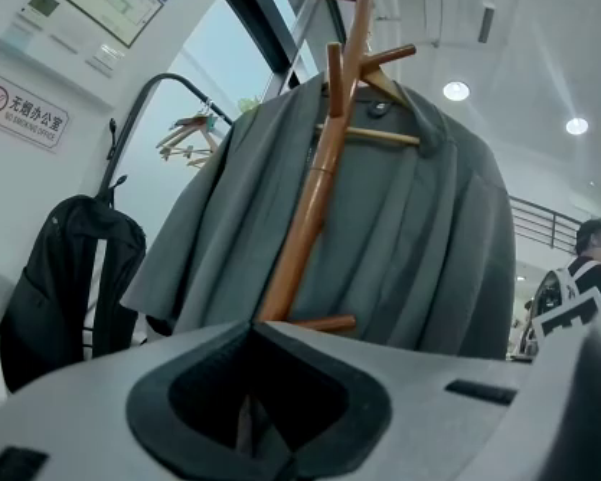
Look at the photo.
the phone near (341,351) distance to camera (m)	Not in this picture
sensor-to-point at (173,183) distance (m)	0.924
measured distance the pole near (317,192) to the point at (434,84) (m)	5.624
